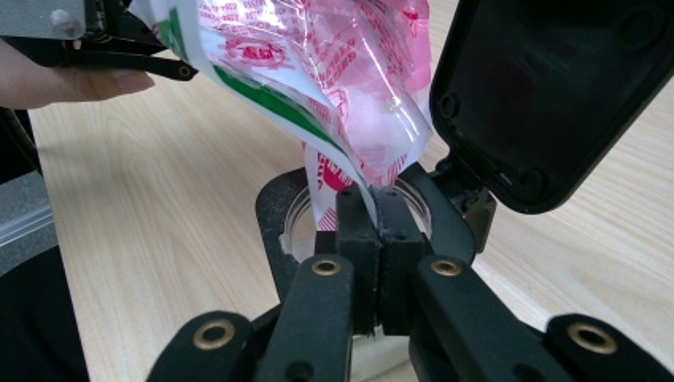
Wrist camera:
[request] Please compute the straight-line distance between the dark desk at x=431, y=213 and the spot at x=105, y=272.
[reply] I can't find the dark desk in this picture.
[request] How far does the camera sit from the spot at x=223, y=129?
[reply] 12.6 in.
